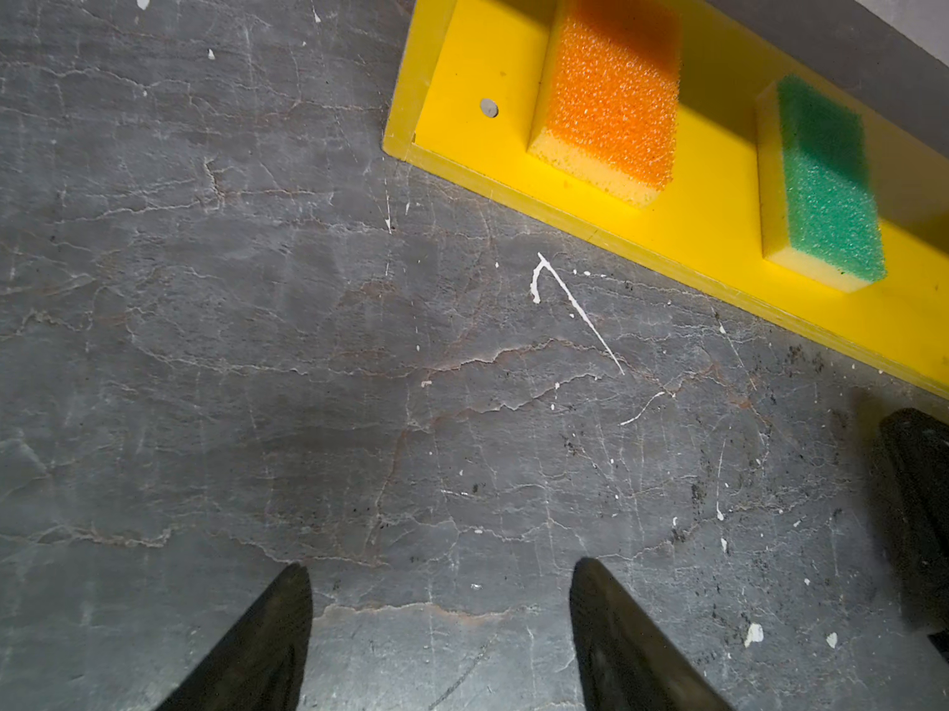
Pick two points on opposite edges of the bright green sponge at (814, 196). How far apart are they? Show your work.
Real span ≈ 12.2 cm
Edges: (797, 77), (828, 284)
Span in pixels = sqrt((828 - 797)^2 + (284 - 77)^2) = 209 px
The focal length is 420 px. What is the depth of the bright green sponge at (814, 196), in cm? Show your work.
Distance = focal length * real span / span in pixels = 420 * 12.2 / 209 = 24.5 cm
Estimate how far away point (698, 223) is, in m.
0.232
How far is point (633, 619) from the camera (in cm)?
7.4
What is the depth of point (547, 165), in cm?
20.7
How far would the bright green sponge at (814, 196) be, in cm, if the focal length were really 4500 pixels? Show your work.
Distance = focal length * real span / span in pixels = 4500 * 12.2 / 209 = 262.7 cm
